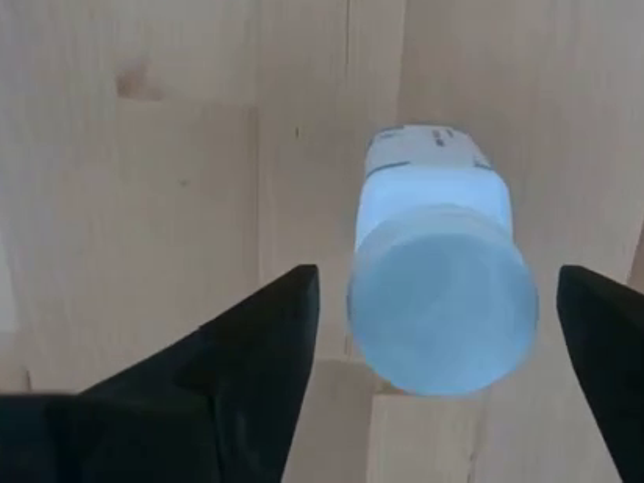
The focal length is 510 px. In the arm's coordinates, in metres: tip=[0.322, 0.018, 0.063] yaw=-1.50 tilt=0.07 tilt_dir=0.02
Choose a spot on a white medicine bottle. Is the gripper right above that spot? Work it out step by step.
White medicine bottle: at (441, 296)
Going straight down, the gripper lands at: (439, 285)
Offset right in the image ≈ -0.001 m
Offset up in the image ≈ 0.002 m
Image right, in the arm's axes = (cos(yaw), sin(yaw)) = (cos(-1.50), sin(-1.50)) = (0.071, -0.997)
Image up, in the arm's axes = (-sin(yaw), cos(yaw)) = (0.997, 0.071)
Move = offset right · image right + offset up · image up = -0.001 · (0.071, -0.997) + 0.002 · (0.997, 0.071) = (0.002, 0.001) m
Target = tip + move = (0.322, 0.018) + (0.002, 0.001) = (0.324, 0.019) m
Distance to move = √(0.002² + 0.001²) = 0.002 m
Lined up (within 0.02 m)? 0.002 < 0.02, so yes
